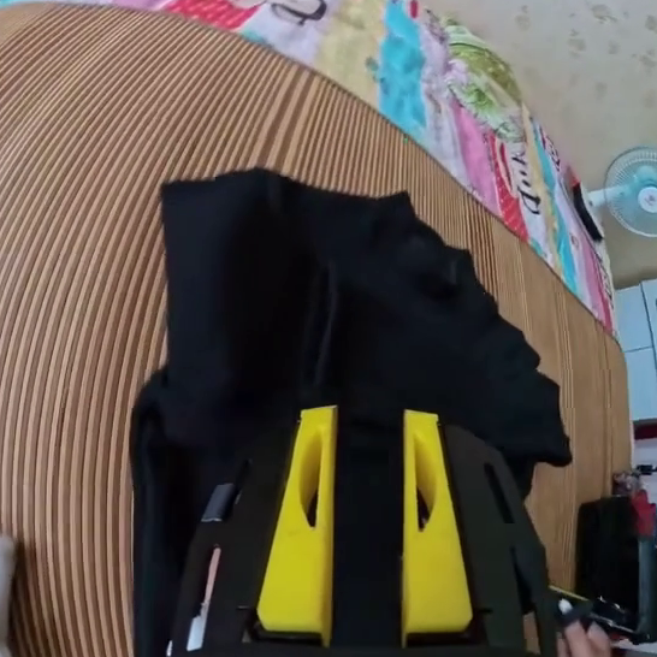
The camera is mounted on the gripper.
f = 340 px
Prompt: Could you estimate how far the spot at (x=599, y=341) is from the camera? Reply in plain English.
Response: The distance from the camera to the spot at (x=599, y=341) comes out to 814 millimetres.

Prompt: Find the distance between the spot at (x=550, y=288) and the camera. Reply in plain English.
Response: The camera is separated from the spot at (x=550, y=288) by 662 millimetres.

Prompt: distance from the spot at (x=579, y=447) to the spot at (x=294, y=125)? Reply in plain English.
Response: The actual distance between the spot at (x=579, y=447) and the spot at (x=294, y=125) is close to 777 millimetres.

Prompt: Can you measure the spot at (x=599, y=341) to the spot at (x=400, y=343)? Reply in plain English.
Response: The direct distance between the spot at (x=599, y=341) and the spot at (x=400, y=343) works out to 883 millimetres.

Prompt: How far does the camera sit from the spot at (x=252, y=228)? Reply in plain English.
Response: The spot at (x=252, y=228) appears at a camera distance of 233 millimetres.

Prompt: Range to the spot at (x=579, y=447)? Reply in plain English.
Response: Looking through the camera, the spot at (x=579, y=447) is about 572 millimetres away.

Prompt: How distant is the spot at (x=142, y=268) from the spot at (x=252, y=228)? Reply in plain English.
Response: Between the spot at (x=252, y=228) and the spot at (x=142, y=268), the distance is 83 millimetres.

